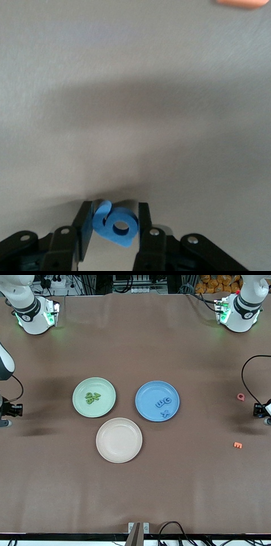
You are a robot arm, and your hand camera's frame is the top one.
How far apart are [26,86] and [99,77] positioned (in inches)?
1.88

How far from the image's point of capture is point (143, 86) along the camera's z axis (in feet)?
0.48

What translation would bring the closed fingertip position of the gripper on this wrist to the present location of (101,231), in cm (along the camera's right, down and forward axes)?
(-0.7, 0.1, -1.8)

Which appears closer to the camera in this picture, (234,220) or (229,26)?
(229,26)

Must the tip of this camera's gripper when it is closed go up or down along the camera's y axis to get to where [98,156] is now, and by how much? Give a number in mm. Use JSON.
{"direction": "up", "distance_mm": 50}

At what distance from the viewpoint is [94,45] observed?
0.14 meters

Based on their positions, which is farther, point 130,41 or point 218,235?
point 218,235

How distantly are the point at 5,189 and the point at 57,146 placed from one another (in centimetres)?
4.9

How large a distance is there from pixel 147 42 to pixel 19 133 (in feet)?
0.34

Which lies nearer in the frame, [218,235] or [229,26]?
[229,26]

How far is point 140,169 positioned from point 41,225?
0.278 ft

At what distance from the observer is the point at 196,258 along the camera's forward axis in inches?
3.87

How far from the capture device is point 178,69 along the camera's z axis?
14.8cm

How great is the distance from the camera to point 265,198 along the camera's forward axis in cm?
17.4

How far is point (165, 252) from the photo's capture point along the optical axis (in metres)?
0.10

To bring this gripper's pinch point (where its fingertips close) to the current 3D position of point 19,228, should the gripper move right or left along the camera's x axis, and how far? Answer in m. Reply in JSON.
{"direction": "left", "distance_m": 0.070}

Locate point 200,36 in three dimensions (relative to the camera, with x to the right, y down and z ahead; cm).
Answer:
(4.3, -6.5, 14.6)

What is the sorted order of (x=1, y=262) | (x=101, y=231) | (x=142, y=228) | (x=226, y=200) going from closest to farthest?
(x=1, y=262)
(x=142, y=228)
(x=101, y=231)
(x=226, y=200)

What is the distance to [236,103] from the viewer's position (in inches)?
6.19

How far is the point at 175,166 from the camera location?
16.1 centimetres

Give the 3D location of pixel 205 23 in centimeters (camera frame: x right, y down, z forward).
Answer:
(4.6, -7.4, 14.5)

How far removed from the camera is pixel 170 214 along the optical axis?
0.550ft

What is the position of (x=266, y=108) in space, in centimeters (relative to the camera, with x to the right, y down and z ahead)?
(9.5, -2.0, 16.0)

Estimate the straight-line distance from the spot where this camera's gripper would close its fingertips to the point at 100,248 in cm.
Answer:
2.6

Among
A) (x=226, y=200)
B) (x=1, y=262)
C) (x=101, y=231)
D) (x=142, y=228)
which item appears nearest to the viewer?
(x=1, y=262)

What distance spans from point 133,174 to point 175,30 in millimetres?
101

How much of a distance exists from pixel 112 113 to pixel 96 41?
0.05 metres
